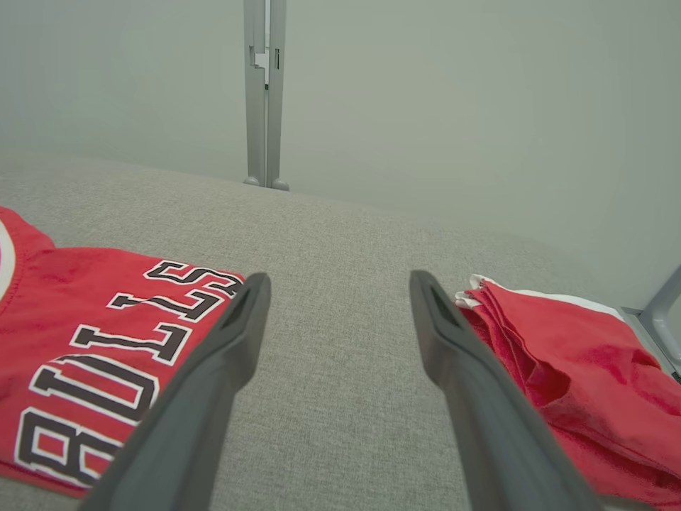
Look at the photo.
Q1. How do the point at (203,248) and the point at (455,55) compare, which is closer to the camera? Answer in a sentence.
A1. Checking the point at (203,248) against the point at (455,55), the one with less depth is the point at (203,248).

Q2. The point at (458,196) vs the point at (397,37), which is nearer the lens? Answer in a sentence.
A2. Comparing the point at (458,196) with the point at (397,37), the nearer to the camera is the point at (397,37).

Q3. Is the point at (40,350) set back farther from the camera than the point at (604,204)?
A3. No

